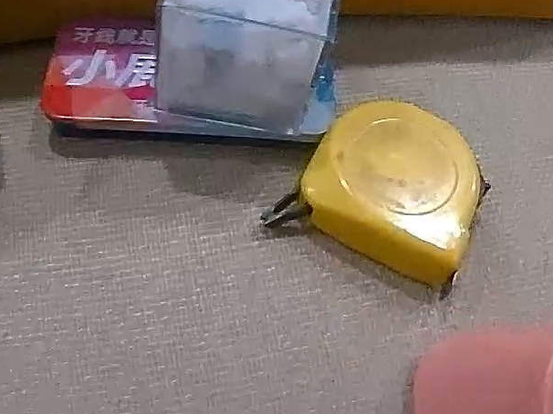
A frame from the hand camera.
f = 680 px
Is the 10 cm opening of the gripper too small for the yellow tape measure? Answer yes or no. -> No
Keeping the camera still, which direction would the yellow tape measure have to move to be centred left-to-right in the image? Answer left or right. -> left
